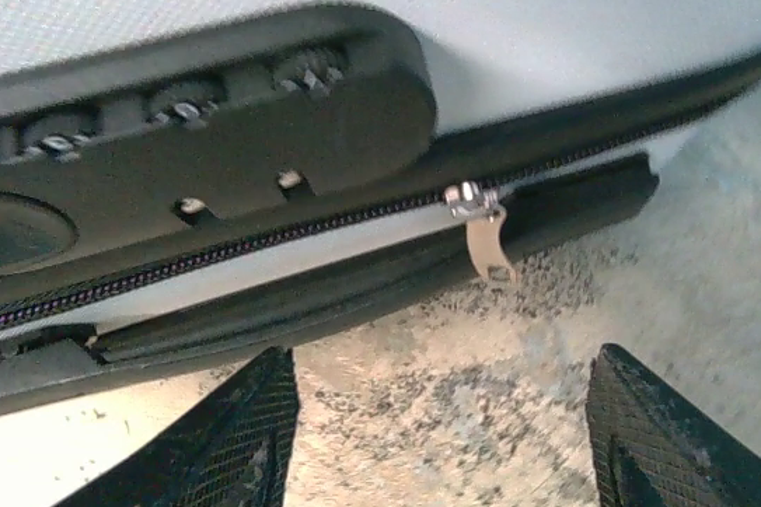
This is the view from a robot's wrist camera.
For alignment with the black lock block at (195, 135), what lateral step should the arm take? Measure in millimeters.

Left 33 mm.

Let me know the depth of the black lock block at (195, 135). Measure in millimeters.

72 mm.

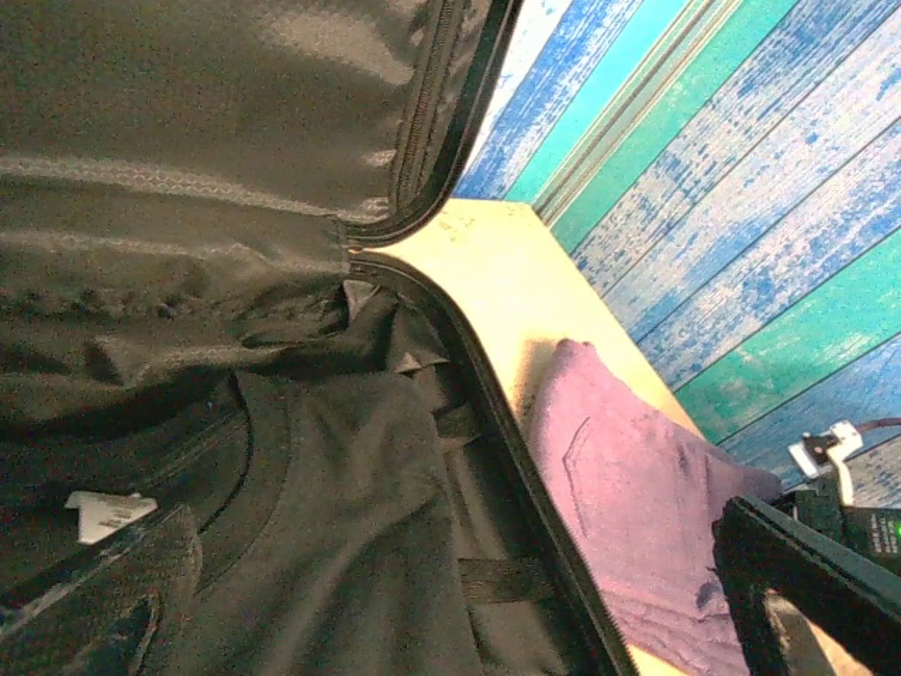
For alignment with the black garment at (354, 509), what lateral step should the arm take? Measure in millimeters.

Left 53 mm.

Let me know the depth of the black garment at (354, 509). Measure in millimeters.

286 mm.

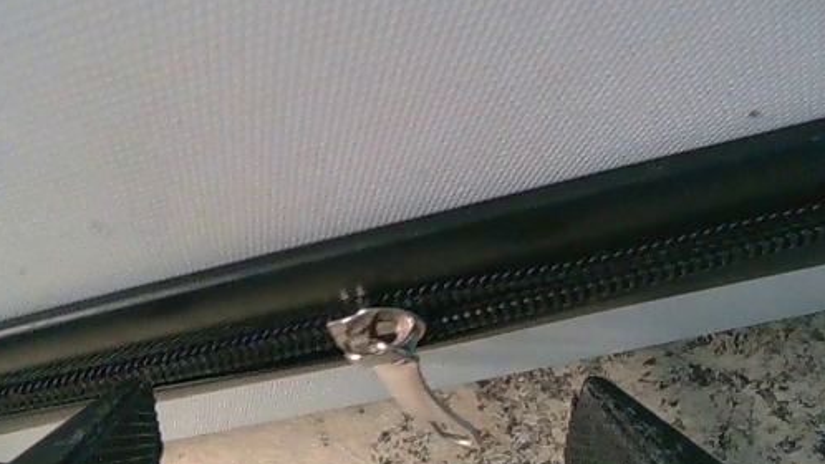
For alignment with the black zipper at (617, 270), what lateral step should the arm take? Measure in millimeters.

Right 45 mm.

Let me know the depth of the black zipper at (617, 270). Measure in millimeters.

115 mm.

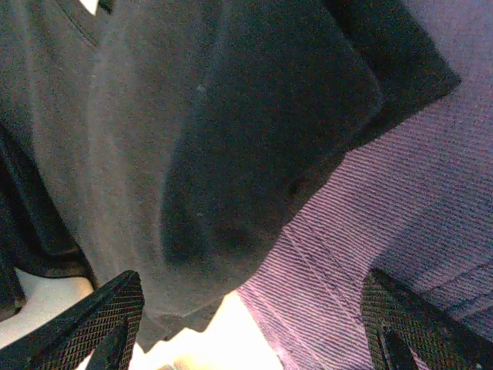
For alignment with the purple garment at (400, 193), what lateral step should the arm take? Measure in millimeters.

Right 47 mm.

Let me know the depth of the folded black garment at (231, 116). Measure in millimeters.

89 mm.

